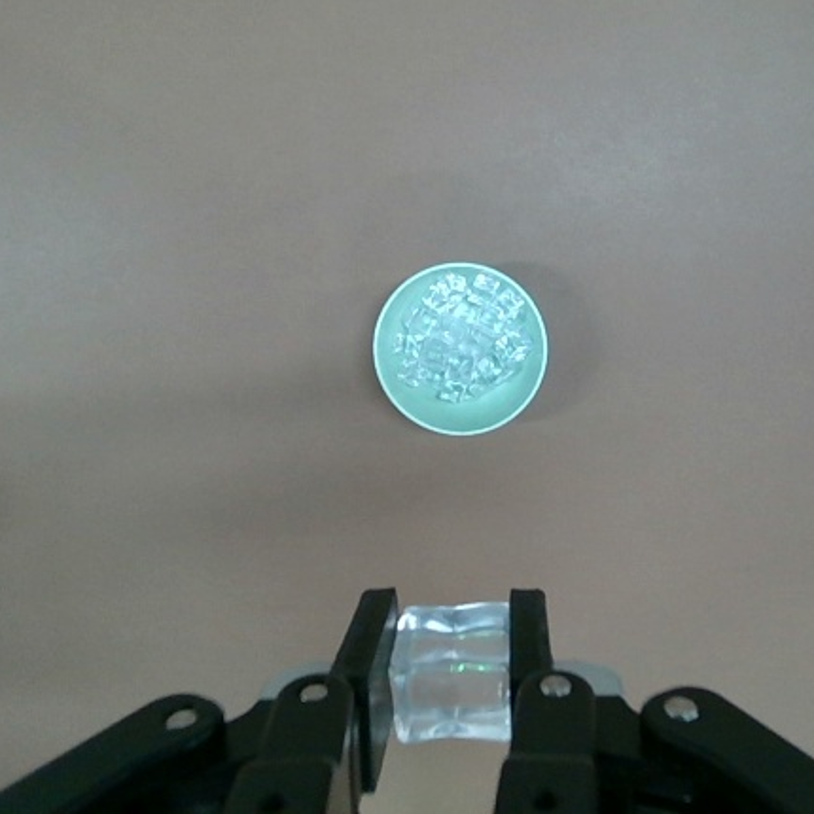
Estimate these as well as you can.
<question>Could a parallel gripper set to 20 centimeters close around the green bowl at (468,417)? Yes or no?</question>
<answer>yes</answer>
